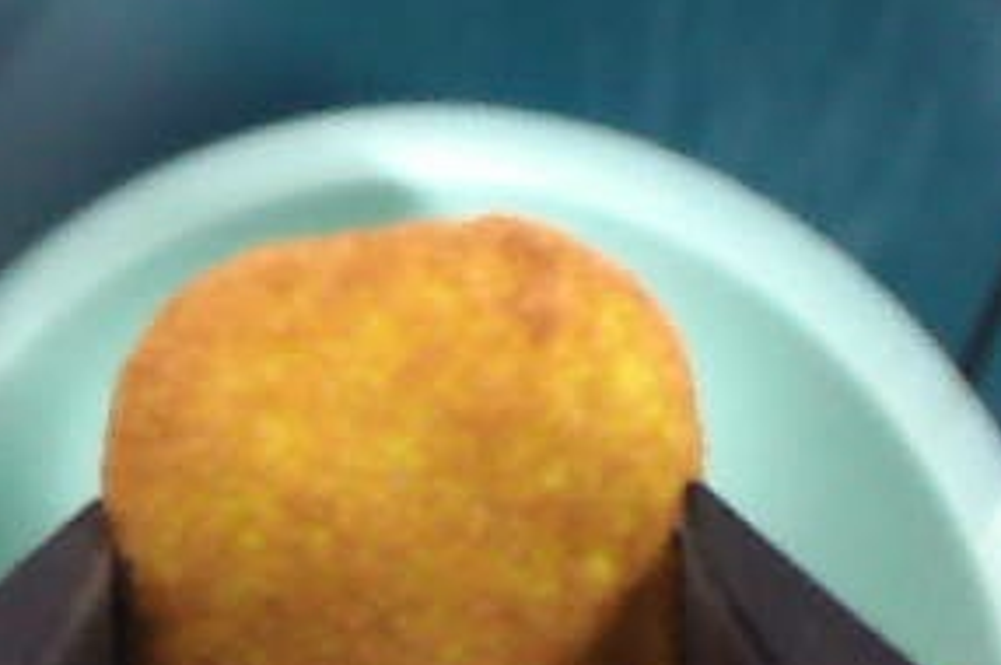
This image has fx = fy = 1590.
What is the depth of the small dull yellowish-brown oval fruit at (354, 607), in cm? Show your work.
Real size ≈ 3.7 cm
Edges: (134, 607), (677, 607)
Size in the image = 677 - 134 = 543 px
Distance = focal length * real size / size in the image = 1590 * 3.7 / 543 = 10.8 cm
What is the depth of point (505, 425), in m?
0.108
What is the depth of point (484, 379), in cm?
11.1
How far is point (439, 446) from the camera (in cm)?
10.7
